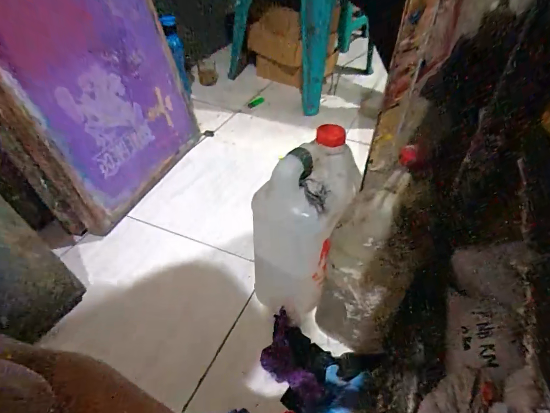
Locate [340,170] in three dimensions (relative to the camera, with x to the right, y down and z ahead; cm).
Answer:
(10.1, -5.4, 52.2)

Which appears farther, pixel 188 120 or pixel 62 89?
pixel 188 120

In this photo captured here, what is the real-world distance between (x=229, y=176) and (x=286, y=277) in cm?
49.4

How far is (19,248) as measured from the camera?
0.613 metres

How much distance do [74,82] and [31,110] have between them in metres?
0.105

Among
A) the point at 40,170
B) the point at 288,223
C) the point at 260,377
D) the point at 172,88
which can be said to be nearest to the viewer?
the point at 288,223

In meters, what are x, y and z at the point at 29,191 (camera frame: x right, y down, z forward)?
(-0.469, -0.029, 0.716)

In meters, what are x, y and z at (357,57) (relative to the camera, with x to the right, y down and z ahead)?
(0.306, -0.543, 1.264)

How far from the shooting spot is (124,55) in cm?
80.8

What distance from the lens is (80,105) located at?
72.7 centimetres

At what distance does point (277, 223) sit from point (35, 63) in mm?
542

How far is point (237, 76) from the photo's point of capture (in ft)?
4.301

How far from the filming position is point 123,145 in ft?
2.703

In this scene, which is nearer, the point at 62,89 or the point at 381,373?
the point at 381,373

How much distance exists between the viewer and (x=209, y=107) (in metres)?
1.267

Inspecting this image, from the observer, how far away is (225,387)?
1.855 ft

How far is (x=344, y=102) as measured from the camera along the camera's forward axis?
1299 millimetres

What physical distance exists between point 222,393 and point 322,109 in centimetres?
99.0

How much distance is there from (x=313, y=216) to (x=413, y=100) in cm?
36.0

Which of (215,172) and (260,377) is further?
(215,172)

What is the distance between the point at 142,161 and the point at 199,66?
1.748 feet

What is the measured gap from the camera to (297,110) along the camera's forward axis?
1275 mm

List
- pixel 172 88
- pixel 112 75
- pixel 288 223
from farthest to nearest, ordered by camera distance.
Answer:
pixel 172 88 > pixel 112 75 > pixel 288 223
